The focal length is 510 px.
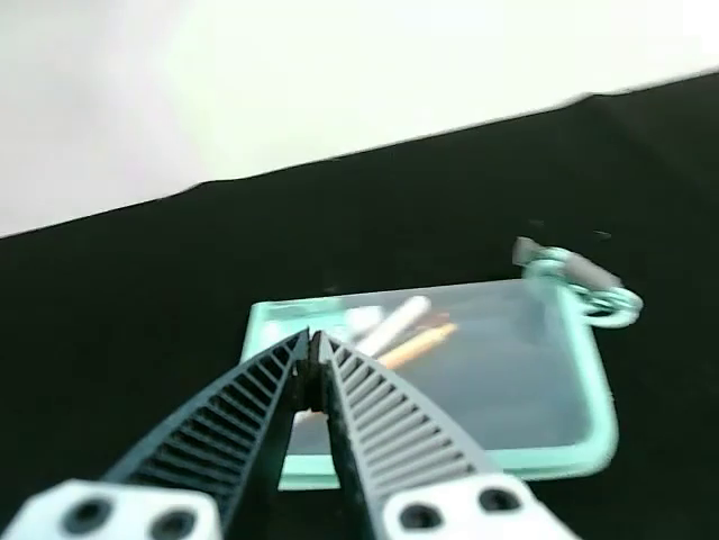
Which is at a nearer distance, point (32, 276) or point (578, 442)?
point (578, 442)

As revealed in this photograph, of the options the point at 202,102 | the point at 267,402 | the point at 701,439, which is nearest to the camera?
the point at 267,402

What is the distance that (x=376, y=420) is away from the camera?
9.8cm

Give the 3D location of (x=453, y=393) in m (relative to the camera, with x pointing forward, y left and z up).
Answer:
(0.288, -0.054, -0.071)

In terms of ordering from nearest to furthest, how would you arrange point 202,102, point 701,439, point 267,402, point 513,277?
point 267,402
point 701,439
point 513,277
point 202,102

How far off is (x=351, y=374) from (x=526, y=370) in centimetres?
19.9

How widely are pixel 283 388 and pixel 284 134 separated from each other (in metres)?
0.43

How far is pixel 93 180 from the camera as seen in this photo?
524 mm

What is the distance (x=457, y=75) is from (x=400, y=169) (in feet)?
0.39

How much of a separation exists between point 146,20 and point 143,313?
24.3 cm

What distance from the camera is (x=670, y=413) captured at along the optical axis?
24.7 cm

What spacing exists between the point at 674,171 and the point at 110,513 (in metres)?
0.41

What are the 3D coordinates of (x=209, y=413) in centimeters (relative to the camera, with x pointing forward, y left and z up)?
(10.2, 3.0, -2.9)

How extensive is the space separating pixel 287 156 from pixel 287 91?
69 mm

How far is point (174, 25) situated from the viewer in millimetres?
430

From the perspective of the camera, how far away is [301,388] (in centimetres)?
12.5

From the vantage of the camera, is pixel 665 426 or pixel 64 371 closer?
pixel 665 426

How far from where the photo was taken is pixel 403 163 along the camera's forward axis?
462 mm

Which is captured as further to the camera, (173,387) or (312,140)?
(312,140)

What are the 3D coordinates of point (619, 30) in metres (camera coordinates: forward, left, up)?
(0.485, -0.250, 0.226)

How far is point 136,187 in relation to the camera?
533 mm

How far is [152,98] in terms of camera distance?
0.47 m

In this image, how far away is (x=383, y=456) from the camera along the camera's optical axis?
89 millimetres
